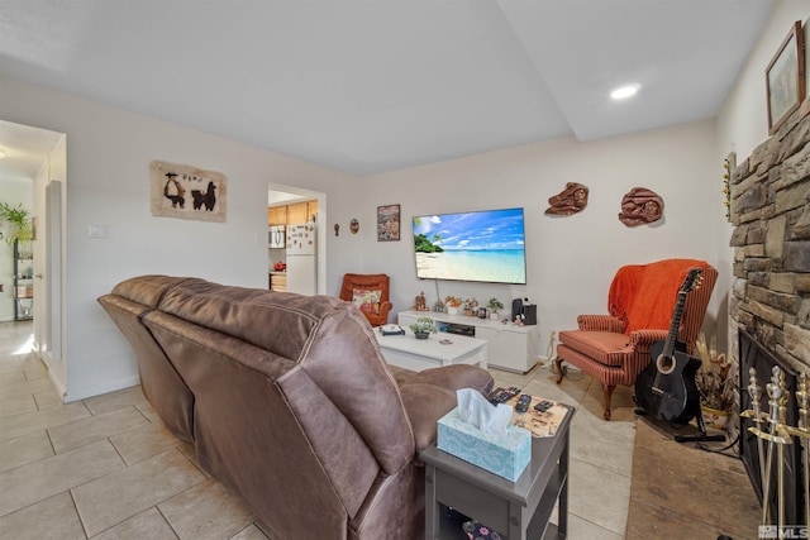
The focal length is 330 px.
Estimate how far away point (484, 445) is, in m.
0.852
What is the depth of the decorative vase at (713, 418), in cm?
204.7
